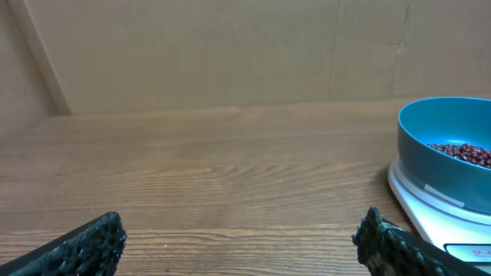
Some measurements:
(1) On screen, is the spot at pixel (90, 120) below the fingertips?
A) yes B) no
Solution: B) no
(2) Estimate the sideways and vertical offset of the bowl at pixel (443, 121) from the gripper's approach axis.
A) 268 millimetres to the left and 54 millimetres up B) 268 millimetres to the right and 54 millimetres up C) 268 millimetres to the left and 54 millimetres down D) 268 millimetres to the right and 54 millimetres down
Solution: D) 268 millimetres to the right and 54 millimetres down
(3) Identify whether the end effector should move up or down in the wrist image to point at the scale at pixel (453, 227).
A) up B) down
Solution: B) down
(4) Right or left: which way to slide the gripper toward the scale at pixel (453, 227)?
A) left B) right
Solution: B) right
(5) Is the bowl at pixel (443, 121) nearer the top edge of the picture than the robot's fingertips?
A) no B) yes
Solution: B) yes
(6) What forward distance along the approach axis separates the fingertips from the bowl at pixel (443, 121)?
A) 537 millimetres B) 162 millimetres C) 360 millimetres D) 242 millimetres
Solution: D) 242 millimetres
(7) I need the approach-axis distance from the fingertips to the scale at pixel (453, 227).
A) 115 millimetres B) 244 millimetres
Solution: A) 115 millimetres
